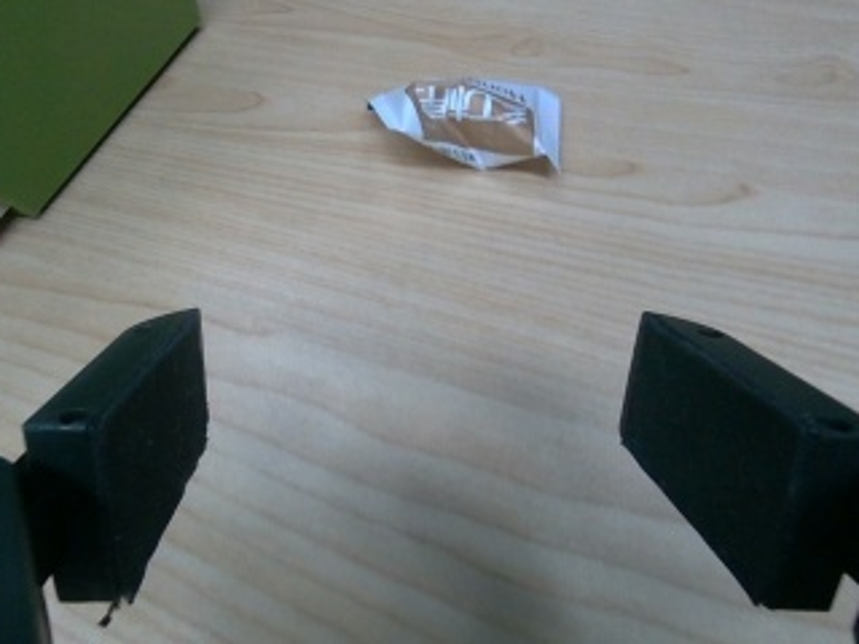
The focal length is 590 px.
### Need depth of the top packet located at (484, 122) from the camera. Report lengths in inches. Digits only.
7.1

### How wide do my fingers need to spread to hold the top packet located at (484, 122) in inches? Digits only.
1.0

